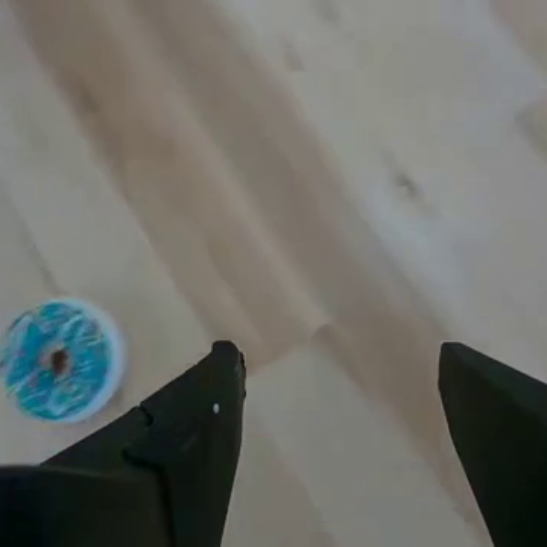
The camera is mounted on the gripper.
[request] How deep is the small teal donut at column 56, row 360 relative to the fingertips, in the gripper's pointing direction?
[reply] 6.9 centimeters.
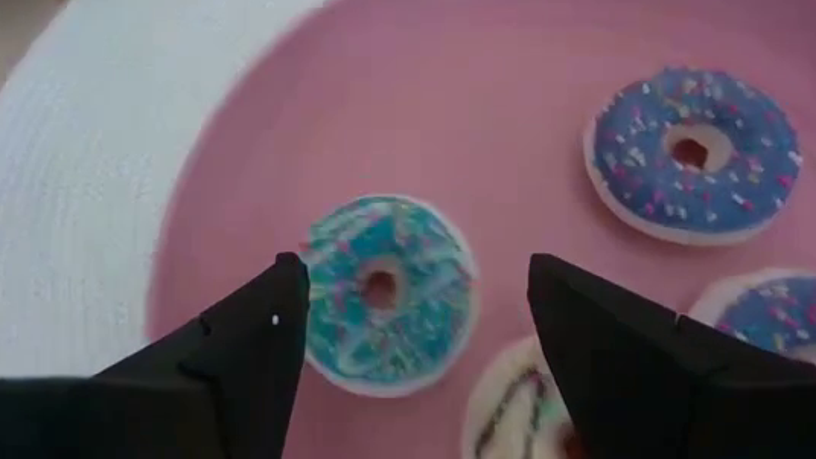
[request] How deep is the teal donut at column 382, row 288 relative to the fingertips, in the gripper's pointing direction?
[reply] 0.6 centimeters.
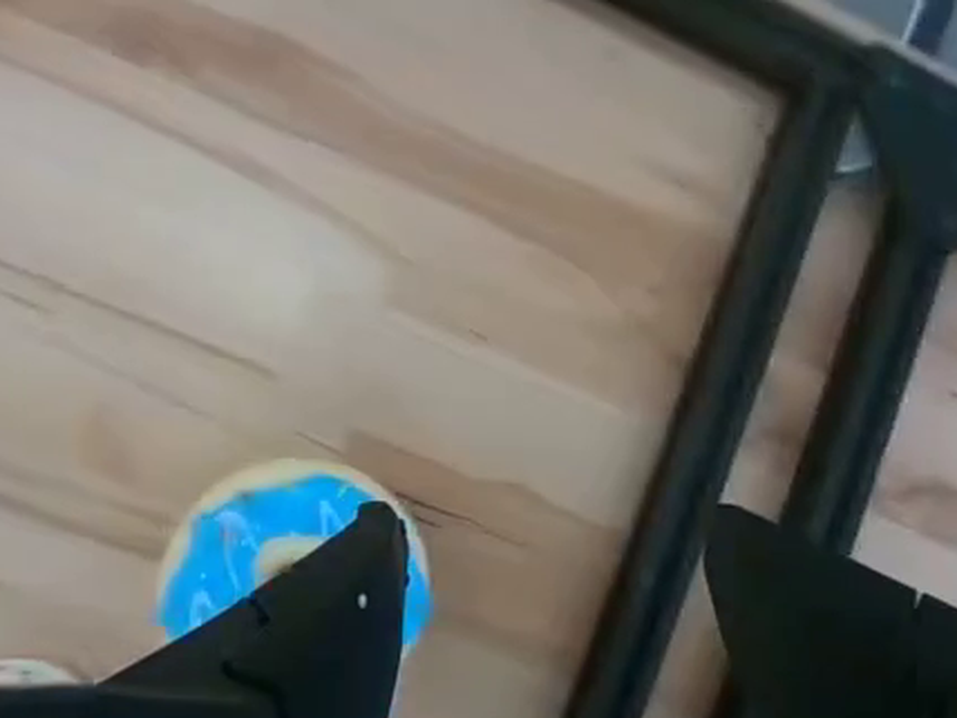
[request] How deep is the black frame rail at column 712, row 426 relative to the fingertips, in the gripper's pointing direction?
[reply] 14.5 centimeters.
